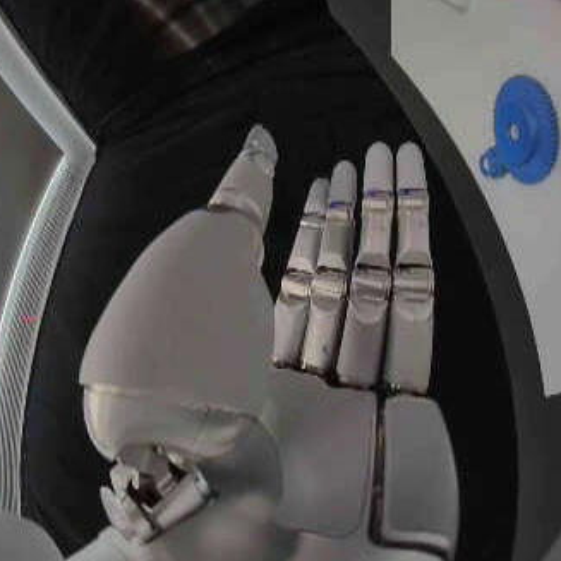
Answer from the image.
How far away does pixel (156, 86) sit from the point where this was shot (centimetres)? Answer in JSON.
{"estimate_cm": 97}
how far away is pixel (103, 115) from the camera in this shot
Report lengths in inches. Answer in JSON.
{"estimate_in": 40}
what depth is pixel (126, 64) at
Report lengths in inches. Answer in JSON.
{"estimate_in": 32}
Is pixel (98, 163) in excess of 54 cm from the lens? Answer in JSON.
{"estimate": true}
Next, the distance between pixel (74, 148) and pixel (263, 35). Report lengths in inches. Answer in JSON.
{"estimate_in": 50}
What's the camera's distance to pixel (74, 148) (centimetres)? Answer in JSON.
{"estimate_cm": 98}
